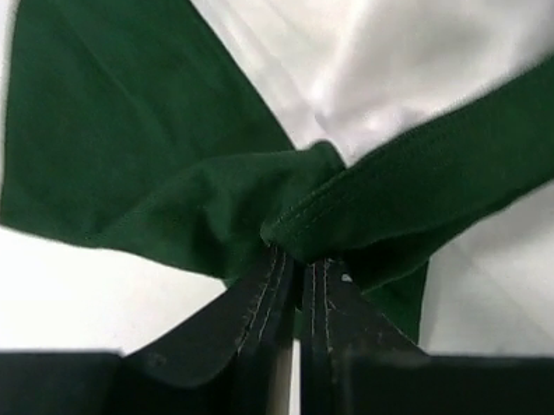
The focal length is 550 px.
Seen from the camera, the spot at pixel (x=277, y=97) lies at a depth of 6 in.
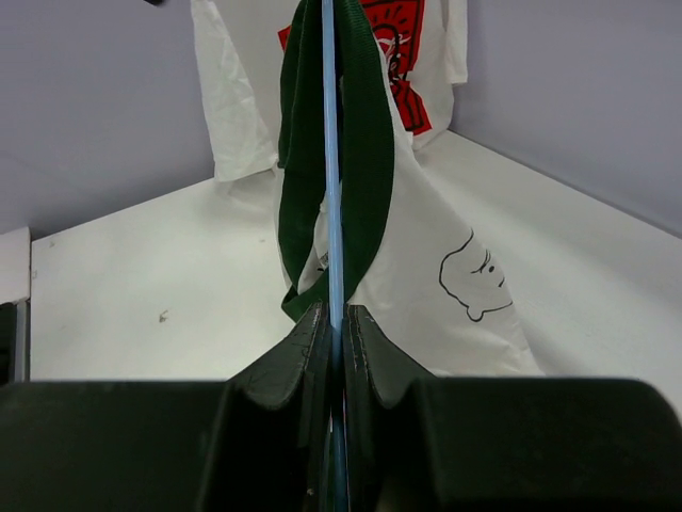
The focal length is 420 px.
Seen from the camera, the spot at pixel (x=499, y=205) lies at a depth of 23 in.
